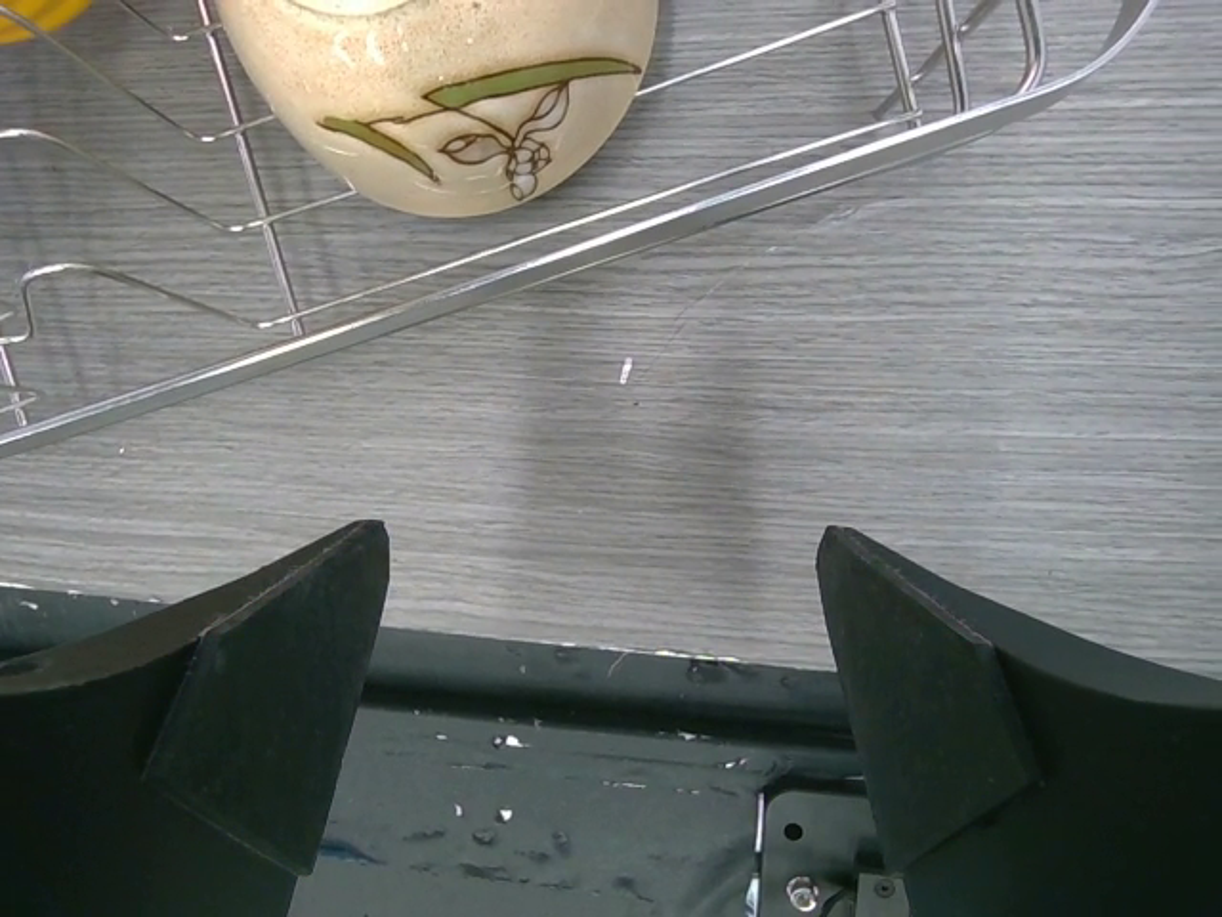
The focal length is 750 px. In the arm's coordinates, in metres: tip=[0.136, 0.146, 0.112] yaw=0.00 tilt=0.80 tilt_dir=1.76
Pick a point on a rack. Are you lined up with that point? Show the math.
Rack: at (905, 132)
Where the gripper would land if lowered vertically: (662, 486)
Offset right in the picture ≈ 0.072 m
Offset up in the picture ≈ 0.110 m
Picture right, in the arm's axes = (cos(yaw), sin(yaw)) = (cos(0.00), sin(0.00)) = (1.000, 0.000)
Picture up, in the arm's axes = (-sin(yaw), cos(yaw)) = (0.000, 1.000)
Move = offset right × picture right + offset up × picture up = 0.072 × (1.000, 0.000) + 0.110 × (0.000, 1.000) = (0.072, 0.110) m
Goal = tip + move = (0.136, 0.146) + (0.072, 0.110) = (0.208, 0.256) m
Distance to move = √(0.072² + 0.110²) = 0.131 m
Lined up (within 0.02 m)? 0.131 ≥ 0.02, so no
